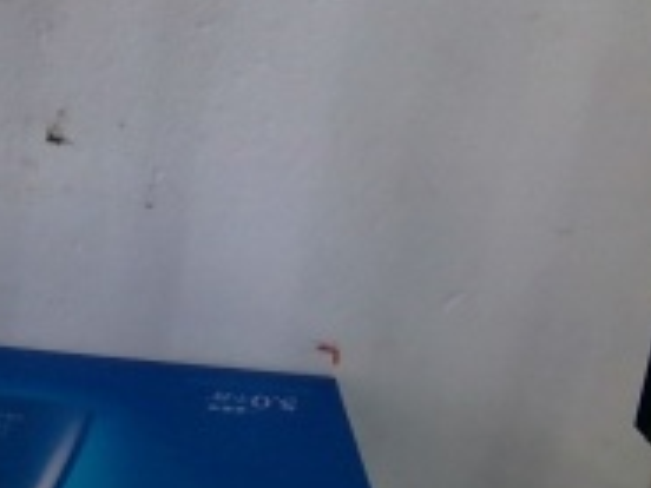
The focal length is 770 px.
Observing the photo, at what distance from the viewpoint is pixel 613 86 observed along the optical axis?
299mm

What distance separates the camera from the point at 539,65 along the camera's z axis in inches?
11.54

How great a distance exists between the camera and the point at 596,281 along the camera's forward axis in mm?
319

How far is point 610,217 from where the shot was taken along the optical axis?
31.2 centimetres

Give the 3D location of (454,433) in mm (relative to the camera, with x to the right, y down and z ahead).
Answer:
(52, 79, 328)

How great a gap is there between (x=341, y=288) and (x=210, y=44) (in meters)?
0.10

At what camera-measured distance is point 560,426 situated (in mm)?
334

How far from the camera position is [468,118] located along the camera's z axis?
294 millimetres

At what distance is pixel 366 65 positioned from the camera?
283 millimetres

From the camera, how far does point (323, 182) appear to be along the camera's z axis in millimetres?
292

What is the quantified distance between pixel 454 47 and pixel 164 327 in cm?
15.0

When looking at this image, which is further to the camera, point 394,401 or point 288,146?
point 394,401

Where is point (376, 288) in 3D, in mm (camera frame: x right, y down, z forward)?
(19, 17, 306)

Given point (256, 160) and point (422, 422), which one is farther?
point (422, 422)

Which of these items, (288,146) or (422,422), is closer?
(288,146)

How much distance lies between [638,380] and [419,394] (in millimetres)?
90

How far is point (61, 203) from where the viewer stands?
279mm

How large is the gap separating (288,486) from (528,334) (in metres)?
0.13

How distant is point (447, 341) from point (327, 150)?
0.09m

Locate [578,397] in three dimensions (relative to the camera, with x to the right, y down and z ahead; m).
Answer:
(0.102, 0.063, 0.332)

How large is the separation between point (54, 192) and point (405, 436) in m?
0.17
